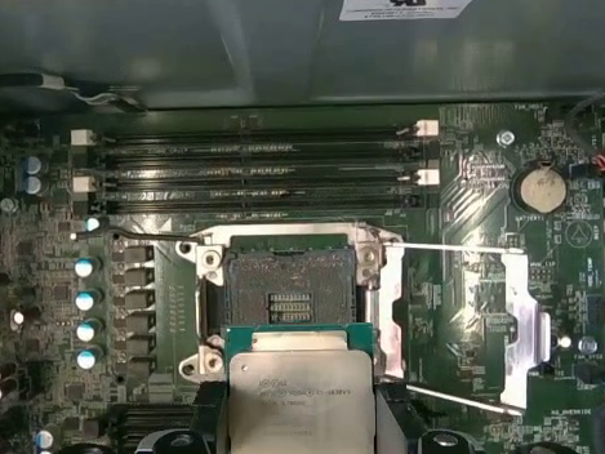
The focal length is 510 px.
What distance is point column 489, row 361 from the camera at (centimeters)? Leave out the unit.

24.0

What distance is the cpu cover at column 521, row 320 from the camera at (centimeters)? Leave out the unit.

19.2

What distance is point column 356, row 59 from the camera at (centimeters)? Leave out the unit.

16.7

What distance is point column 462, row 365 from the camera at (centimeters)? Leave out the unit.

24.0

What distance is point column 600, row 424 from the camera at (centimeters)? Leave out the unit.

23.1

